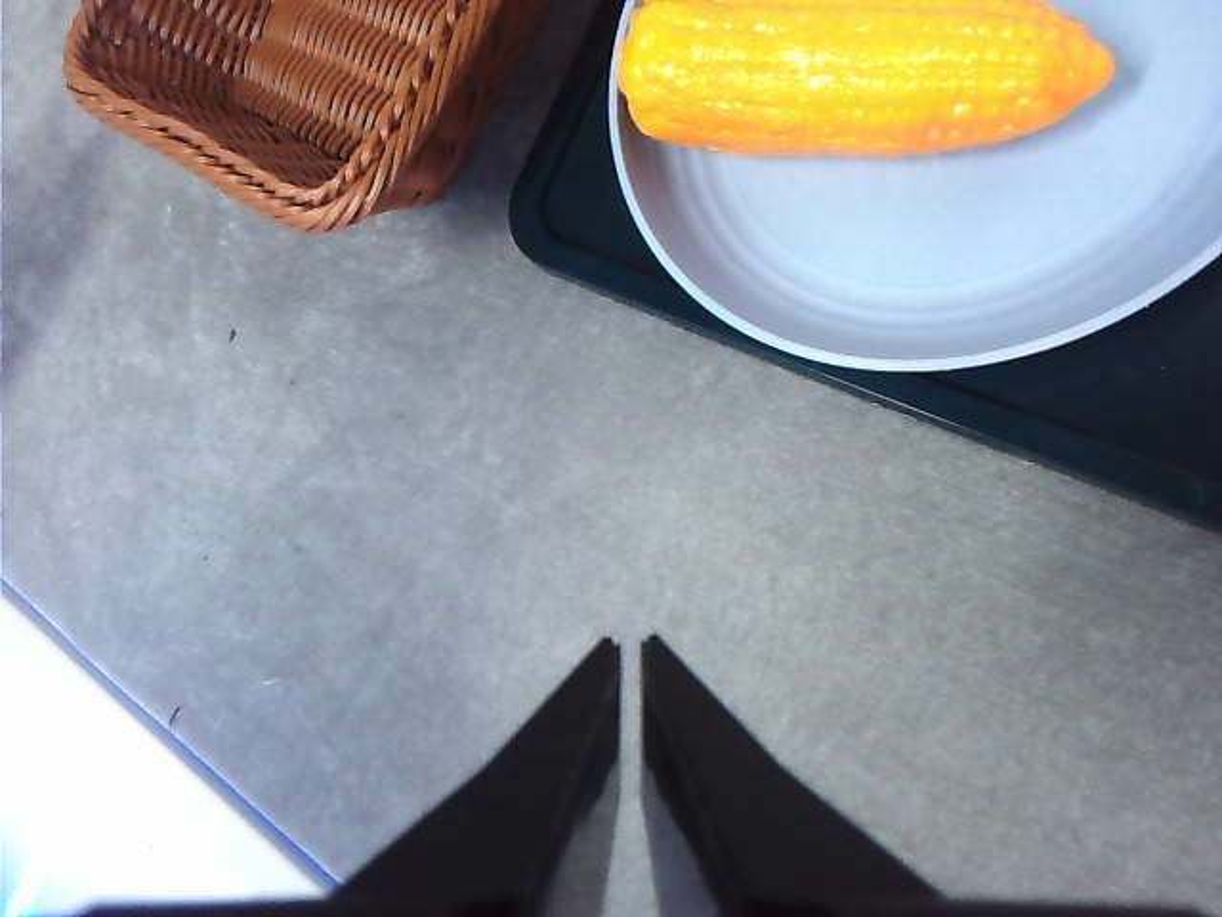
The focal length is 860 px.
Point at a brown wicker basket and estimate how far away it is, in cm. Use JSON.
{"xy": [289, 98], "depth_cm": 36.9}
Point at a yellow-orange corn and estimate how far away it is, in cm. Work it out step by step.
Position in the image: (863, 79)
Endpoints: (619, 78), (1112, 78)
Apparent size = 1112 - 619 = 493 px
Real size ≈ 13.5 cm
Distance from the camera = focal length * real size / apparent size = 860 * 13.5 / 493 = 23.5 cm
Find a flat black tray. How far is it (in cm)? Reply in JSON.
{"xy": [1127, 409], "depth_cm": 23.1}
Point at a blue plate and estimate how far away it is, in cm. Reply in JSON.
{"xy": [917, 268], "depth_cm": 25.9}
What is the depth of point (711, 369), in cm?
28.4
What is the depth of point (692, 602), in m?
0.272
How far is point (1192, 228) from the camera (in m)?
0.218
